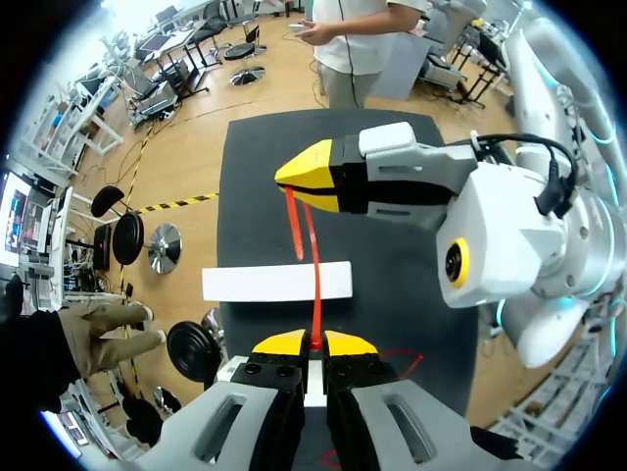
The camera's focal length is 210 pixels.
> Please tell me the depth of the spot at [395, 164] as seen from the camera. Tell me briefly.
From the lens, the spot at [395, 164] is about 10.3 centimeters away.
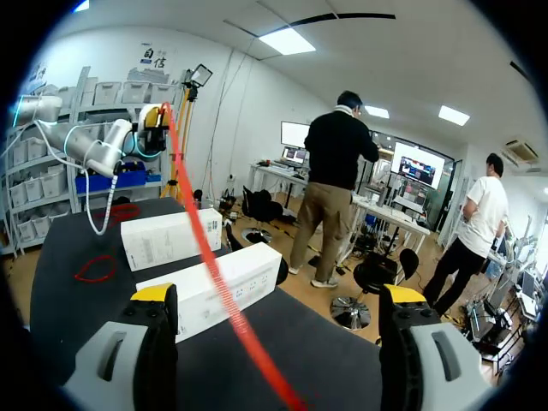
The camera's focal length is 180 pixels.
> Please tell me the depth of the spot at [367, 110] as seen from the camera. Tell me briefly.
From the lens, the spot at [367, 110] is about 367.6 centimeters away.
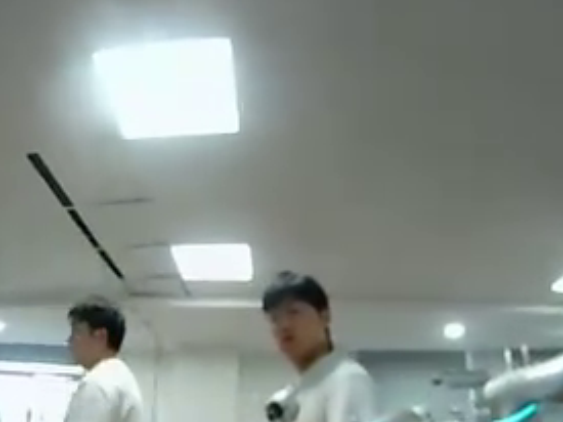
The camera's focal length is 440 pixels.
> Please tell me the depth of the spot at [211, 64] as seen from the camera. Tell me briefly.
From the lens, the spot at [211, 64] is about 176.6 centimeters away.
